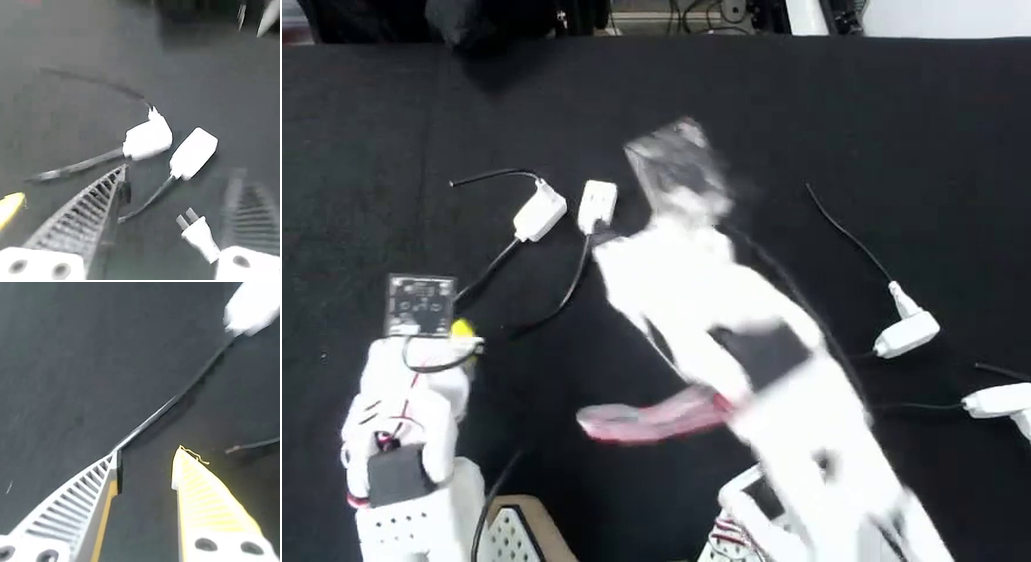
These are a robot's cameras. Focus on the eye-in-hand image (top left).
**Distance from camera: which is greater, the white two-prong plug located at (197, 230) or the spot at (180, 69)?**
spot at (180, 69)

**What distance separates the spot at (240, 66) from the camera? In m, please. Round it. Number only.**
0.38

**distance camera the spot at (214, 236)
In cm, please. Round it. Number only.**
27

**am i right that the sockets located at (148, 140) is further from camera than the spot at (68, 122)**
No.

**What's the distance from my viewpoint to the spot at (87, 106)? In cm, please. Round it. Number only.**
38

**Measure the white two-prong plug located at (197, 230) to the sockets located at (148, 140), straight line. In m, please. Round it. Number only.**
0.12

